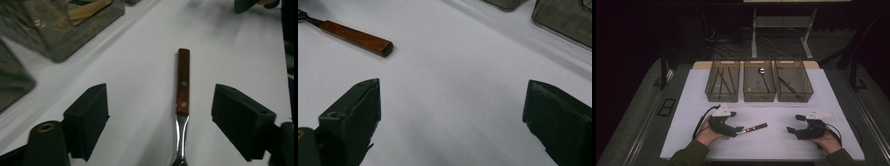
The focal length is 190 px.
> Check whether point column 382, row 35 lies at a greater depth than point column 342, row 153.
Yep
> Depth of the fork located at column 355, row 38 from the viewer?
~18.9 cm
> Guess how far point column 339, row 111 is from the lens.
~6.2 cm
> how far away is point column 342, row 70 from the camera in this shot
~17.6 cm
